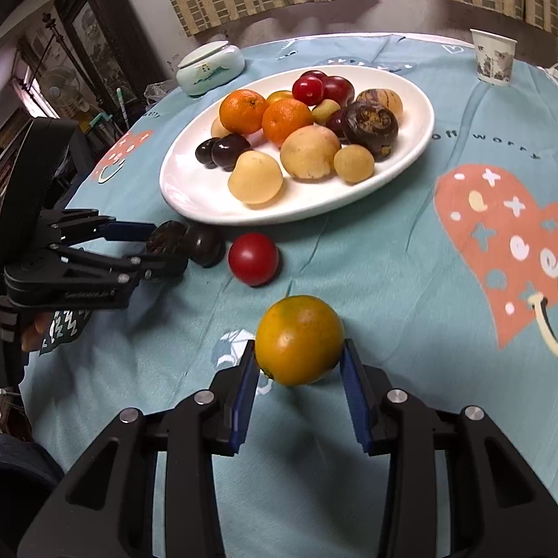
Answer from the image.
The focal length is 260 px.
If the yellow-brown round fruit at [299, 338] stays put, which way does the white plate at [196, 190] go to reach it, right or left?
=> right
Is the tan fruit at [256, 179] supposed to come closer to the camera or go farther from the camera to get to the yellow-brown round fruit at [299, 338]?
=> closer
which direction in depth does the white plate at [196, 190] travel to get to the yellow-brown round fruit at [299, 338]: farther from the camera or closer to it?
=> closer
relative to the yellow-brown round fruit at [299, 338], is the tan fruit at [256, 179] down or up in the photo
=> up
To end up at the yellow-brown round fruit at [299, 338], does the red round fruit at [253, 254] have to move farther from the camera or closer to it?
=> closer
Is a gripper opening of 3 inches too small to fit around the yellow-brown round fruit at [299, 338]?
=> no
